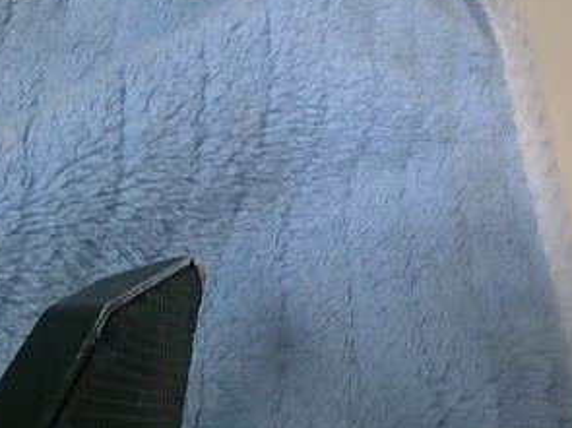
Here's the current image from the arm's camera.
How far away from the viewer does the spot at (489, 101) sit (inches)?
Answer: 6.1 inches.
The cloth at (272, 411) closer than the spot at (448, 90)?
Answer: Yes.
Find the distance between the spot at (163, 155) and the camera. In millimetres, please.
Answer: 127 millimetres.
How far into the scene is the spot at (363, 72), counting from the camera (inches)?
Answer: 5.7 inches.
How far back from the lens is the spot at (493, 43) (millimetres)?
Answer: 167 millimetres.
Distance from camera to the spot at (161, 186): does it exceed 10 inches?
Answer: No.
